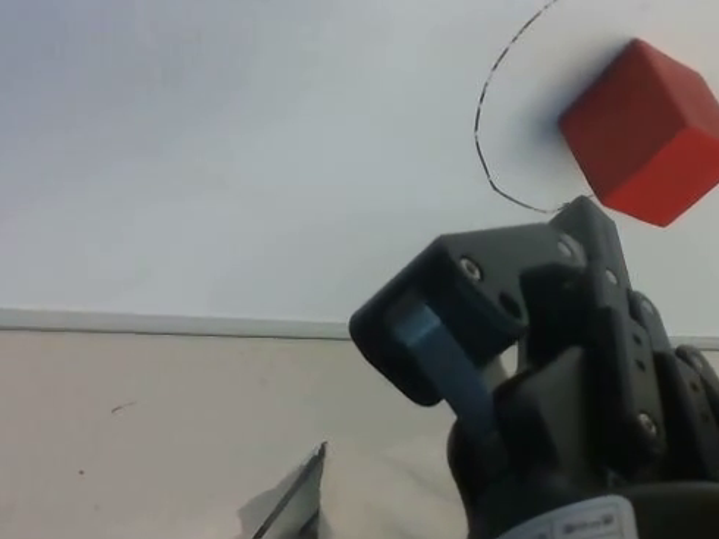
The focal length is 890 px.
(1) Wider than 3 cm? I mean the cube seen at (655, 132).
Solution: Yes
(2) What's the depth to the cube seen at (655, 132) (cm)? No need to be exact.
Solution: 36 cm
